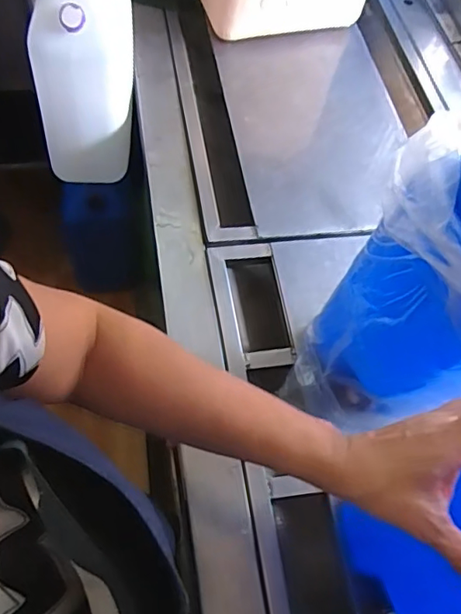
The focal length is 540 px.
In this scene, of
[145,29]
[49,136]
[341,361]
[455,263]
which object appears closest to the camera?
[455,263]

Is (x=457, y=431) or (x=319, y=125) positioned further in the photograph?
(x=319, y=125)

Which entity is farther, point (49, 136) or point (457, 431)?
point (49, 136)

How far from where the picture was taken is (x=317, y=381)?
29.66 inches

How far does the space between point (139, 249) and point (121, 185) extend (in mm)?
153

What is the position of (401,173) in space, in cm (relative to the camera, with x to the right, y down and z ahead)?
(14.8, -12.0, 48.4)

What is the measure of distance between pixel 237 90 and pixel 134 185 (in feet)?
0.98

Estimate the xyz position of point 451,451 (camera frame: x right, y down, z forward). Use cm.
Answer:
(14.1, 9.2, 37.8)

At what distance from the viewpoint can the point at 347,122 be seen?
1.09 meters

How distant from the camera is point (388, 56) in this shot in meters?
1.27

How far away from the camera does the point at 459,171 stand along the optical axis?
17.76 inches

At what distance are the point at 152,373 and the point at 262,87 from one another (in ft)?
2.91

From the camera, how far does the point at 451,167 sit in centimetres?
45.3

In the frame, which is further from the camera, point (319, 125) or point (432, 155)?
point (319, 125)

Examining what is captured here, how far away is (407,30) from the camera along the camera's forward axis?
131.5 centimetres

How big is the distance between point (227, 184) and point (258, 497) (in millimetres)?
657

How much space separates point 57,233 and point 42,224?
0.04 m

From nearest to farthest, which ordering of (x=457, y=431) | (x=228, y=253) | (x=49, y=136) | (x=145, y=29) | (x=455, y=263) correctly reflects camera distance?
(x=457, y=431) < (x=455, y=263) < (x=228, y=253) < (x=49, y=136) < (x=145, y=29)

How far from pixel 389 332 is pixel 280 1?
846 millimetres

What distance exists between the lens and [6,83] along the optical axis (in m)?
1.19

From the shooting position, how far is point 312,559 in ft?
2.70

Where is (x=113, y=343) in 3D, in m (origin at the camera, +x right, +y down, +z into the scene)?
(-0.082, 0.024, 0.369)

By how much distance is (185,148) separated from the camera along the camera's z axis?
98.1 centimetres
